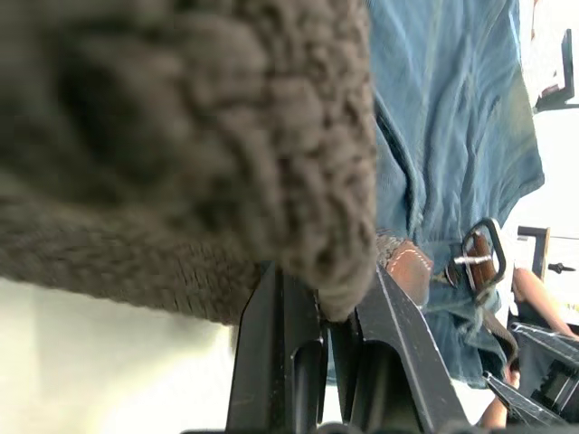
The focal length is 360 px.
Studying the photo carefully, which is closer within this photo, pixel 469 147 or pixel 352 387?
pixel 352 387

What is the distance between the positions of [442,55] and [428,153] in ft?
0.213

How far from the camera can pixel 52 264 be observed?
7.4 cm

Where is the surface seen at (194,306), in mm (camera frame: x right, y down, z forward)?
(-24, 24, 95)

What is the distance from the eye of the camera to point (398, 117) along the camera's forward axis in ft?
0.609

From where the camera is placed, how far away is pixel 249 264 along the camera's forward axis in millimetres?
95

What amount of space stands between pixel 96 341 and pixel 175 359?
0.090ft

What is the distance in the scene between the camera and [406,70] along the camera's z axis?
0.613 ft

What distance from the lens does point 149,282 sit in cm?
8.6

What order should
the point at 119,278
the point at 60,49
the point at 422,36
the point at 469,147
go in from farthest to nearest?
the point at 469,147
the point at 422,36
the point at 119,278
the point at 60,49

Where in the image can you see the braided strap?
[181, 136]

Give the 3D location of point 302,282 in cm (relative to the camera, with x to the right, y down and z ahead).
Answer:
(0.3, 1.4, 7.4)

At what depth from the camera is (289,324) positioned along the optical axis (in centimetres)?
6.6

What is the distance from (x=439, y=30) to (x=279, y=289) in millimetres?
216

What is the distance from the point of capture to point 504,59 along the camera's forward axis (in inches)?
12.71

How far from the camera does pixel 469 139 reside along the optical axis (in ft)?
0.906

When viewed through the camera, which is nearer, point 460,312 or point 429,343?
point 429,343
